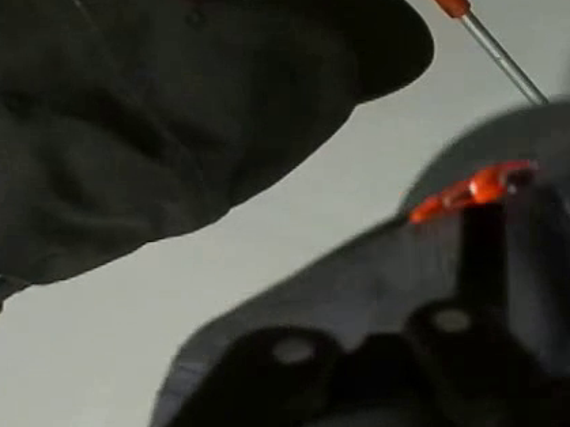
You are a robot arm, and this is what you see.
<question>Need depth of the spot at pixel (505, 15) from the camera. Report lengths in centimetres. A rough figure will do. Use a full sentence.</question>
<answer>The spot at pixel (505, 15) is at a depth of 114 centimeters.</answer>
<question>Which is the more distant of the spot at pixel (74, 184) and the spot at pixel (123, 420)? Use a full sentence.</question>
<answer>In this photo, of the spot at pixel (74, 184) and the spot at pixel (123, 420), the more distant one is the spot at pixel (123, 420).</answer>
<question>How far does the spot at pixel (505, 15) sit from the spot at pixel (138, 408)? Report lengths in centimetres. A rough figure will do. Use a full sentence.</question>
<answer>The direct distance between the spot at pixel (138, 408) and the spot at pixel (505, 15) works out to 59 centimeters.</answer>
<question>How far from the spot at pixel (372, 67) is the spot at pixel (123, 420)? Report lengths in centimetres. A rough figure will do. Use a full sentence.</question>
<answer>The estimated distance from the spot at pixel (372, 67) to the spot at pixel (123, 420) is 53 centimeters.</answer>
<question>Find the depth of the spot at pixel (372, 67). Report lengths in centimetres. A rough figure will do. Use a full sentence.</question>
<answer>The range from the camera to the spot at pixel (372, 67) is 45 centimeters.</answer>
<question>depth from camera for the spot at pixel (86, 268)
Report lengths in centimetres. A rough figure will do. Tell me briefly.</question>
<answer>The depth of the spot at pixel (86, 268) is 40 centimeters.</answer>
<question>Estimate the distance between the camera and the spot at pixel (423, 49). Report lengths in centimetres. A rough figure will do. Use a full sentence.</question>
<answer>Judging by eye, the spot at pixel (423, 49) is 50 centimeters from the camera.</answer>
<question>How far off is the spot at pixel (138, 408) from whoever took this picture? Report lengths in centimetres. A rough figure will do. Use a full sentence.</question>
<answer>The distance between the lens and the spot at pixel (138, 408) is 90 centimeters.</answer>
